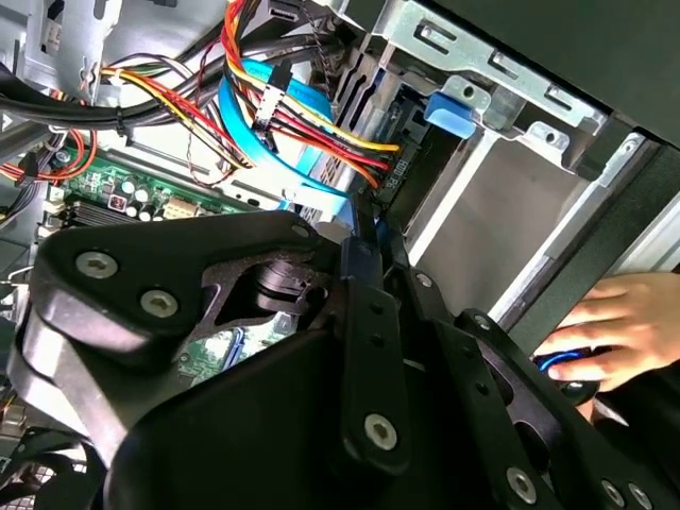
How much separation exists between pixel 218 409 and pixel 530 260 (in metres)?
0.14

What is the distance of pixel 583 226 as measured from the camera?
15.5 centimetres

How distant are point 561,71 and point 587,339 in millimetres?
330

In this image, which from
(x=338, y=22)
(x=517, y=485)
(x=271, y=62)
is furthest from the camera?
(x=338, y=22)

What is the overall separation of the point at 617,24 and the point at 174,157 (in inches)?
10.19

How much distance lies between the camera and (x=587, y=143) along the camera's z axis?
0.14 metres

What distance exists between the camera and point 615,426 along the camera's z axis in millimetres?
490

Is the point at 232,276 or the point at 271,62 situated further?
the point at 271,62

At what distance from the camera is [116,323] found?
0.07 metres

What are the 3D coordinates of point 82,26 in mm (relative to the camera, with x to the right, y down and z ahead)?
(-123, -109, 200)

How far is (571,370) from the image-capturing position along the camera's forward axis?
38.1 cm

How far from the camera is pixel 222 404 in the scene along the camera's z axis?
66 millimetres

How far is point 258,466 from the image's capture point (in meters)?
0.06

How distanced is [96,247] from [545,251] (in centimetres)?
15.0

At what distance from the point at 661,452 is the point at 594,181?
46.2 centimetres

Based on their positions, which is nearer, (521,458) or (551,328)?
(521,458)

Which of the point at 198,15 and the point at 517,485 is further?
the point at 198,15

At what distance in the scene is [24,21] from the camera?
0.770 feet

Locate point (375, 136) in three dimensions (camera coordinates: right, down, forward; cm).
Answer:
(1.3, -4.2, 15.1)

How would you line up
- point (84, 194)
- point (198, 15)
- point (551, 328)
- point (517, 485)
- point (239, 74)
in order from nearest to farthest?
point (517, 485) → point (239, 74) → point (551, 328) → point (198, 15) → point (84, 194)

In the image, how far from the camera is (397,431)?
67mm

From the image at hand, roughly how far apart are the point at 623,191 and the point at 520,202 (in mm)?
66

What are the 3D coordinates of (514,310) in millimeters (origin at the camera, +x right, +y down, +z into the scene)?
(72, 24, 172)
